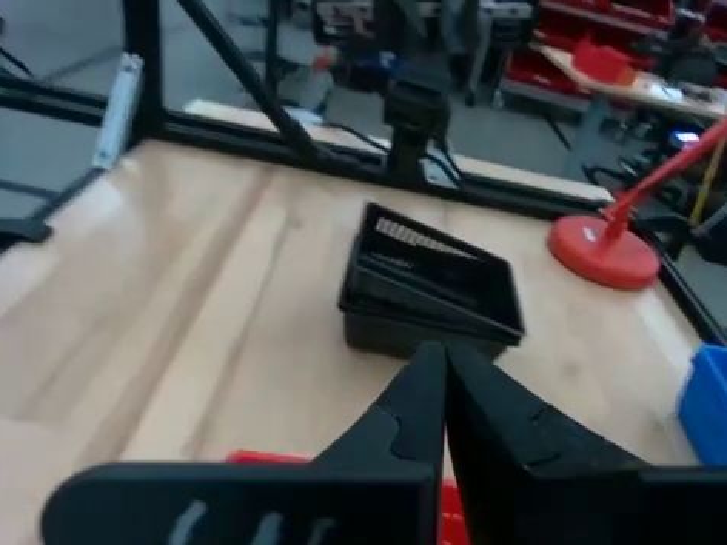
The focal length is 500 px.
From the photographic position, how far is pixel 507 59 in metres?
3.518

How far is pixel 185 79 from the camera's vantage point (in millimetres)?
2884

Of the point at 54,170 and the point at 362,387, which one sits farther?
the point at 54,170

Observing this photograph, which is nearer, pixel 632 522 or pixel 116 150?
pixel 632 522

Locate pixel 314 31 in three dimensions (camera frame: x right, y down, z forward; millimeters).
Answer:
(-40, -201, 421)

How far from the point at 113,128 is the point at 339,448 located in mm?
666

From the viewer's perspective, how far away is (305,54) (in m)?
2.516

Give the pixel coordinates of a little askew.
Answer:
(428, 280)

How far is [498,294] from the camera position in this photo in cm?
45.8

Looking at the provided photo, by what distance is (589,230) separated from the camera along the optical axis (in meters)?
0.661

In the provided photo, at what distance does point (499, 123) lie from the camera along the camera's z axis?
3657 millimetres

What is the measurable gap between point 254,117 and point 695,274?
2.542m

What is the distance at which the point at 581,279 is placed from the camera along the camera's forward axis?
0.604 metres

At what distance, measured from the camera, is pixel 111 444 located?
32.9 centimetres

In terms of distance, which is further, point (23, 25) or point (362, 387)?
point (23, 25)

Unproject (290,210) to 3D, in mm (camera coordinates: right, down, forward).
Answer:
(-87, -75, 609)

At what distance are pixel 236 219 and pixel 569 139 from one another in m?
3.572

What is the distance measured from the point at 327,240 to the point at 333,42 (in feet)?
0.693
